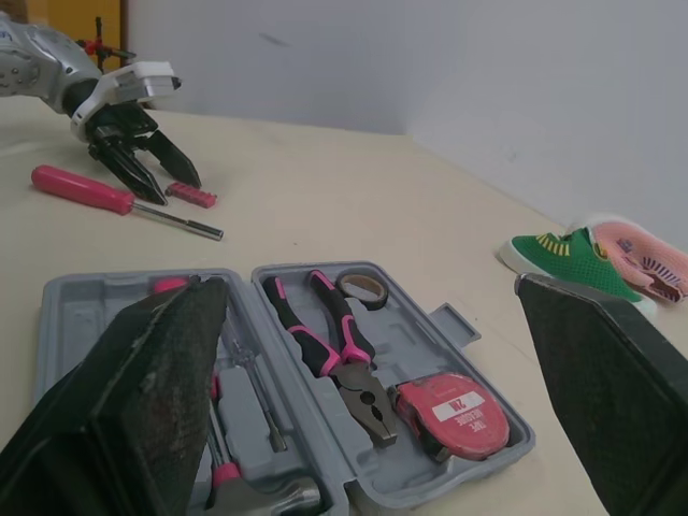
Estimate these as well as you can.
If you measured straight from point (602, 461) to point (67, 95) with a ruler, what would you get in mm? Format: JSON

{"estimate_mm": 497}

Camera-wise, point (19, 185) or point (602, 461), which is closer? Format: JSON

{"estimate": "point (602, 461)"}

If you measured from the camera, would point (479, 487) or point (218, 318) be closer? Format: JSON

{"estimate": "point (218, 318)"}

